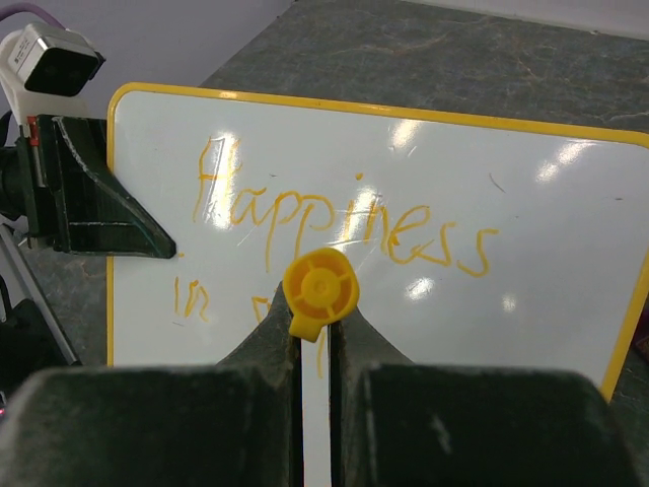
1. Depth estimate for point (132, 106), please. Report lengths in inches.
Close to 11.2 inches.
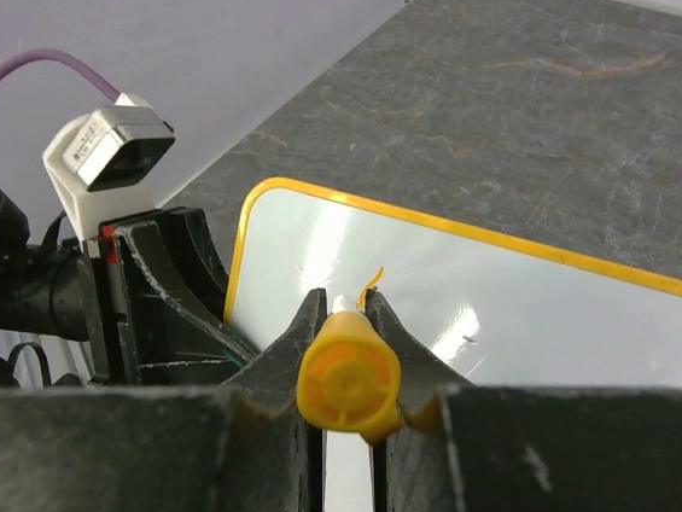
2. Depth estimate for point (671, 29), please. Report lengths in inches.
Close to 18.3 inches.
